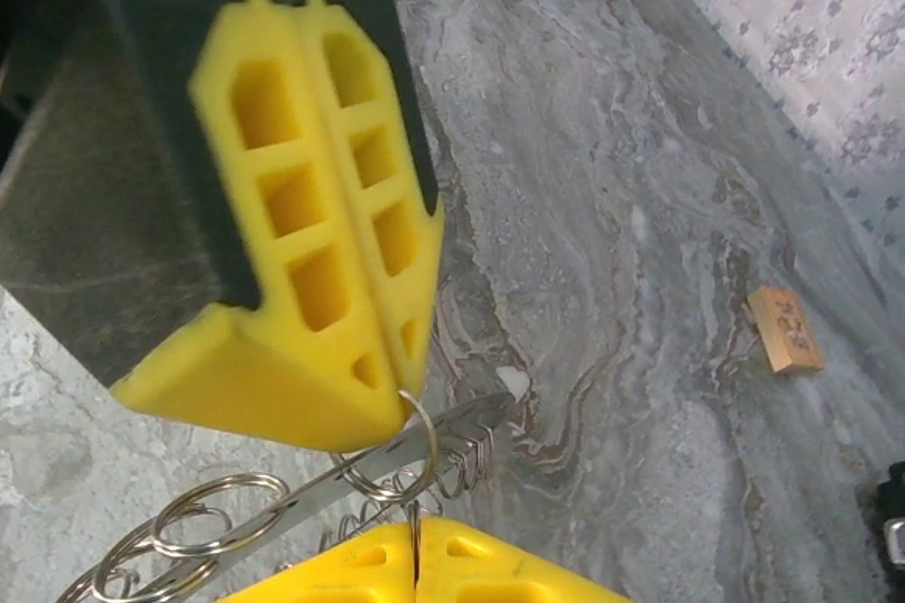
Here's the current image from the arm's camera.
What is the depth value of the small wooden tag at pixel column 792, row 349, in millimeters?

Approximately 392 millimeters

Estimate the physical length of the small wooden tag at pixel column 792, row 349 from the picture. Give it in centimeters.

Approximately 6.0 centimeters

